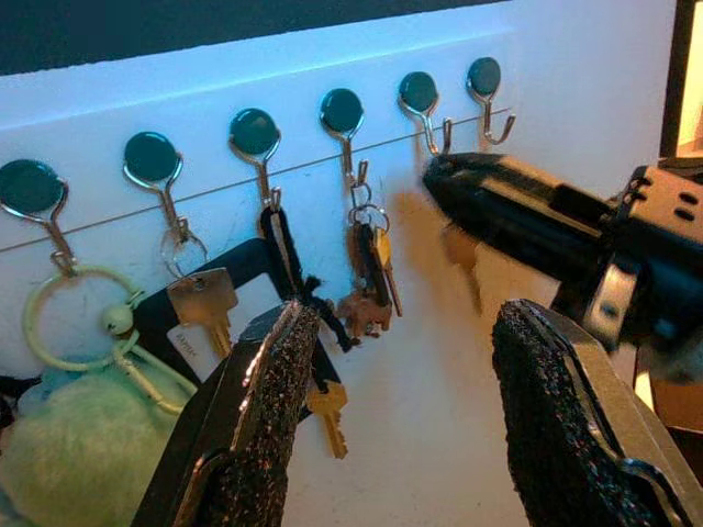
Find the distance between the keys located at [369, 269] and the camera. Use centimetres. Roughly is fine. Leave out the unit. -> 22
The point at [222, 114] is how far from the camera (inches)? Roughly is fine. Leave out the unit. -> 7
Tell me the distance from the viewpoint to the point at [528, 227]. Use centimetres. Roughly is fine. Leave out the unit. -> 18
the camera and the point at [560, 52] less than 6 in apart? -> nope
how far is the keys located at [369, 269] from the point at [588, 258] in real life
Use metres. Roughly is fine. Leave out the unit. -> 0.10
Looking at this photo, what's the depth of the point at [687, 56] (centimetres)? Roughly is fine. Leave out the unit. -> 31
